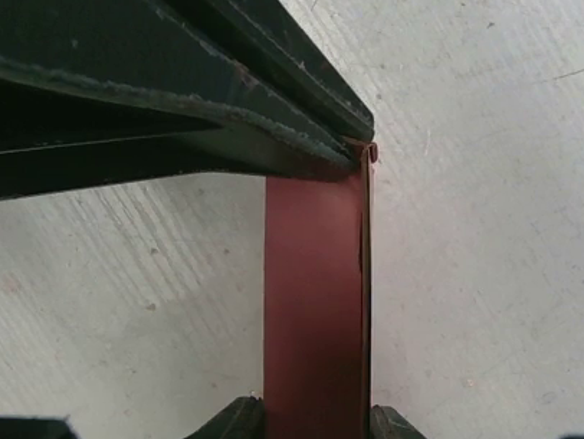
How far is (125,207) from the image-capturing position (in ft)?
0.671

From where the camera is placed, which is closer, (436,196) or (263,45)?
(263,45)

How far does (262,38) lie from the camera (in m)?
0.082

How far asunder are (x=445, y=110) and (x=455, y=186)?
2.8cm

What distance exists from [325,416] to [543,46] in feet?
0.507

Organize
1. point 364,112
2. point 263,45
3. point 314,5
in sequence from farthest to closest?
1. point 314,5
2. point 364,112
3. point 263,45

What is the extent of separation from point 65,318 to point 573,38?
0.212m

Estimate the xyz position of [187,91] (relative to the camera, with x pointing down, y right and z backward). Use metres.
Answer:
(-0.017, -0.013, -0.073)

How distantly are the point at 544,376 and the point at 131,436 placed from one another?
0.156 meters

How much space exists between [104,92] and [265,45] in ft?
0.094

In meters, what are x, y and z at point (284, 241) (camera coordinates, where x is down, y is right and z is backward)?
(0.005, -0.002, -0.134)

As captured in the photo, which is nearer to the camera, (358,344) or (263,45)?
(263,45)

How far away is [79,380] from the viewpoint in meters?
0.210

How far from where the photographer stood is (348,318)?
0.131m

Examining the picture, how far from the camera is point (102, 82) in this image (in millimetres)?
61

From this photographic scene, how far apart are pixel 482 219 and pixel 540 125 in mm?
41

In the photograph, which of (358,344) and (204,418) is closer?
(358,344)

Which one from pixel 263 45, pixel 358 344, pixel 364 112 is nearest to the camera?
pixel 263 45

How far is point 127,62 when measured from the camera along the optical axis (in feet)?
0.209

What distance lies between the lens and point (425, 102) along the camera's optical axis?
0.667 ft

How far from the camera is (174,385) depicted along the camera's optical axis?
8.29 inches

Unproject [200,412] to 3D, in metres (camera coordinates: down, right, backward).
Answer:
(0.071, -0.033, -0.212)

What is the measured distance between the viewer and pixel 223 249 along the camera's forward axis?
0.678ft
